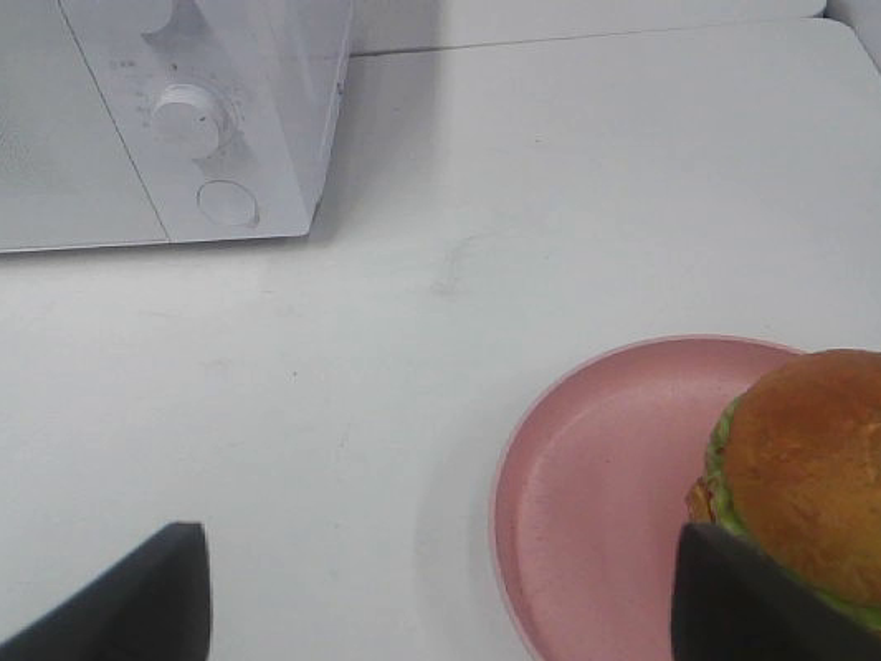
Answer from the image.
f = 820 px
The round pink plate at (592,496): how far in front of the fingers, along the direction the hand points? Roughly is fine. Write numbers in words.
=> Two hundred forty-three millimetres
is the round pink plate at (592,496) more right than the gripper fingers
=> Yes
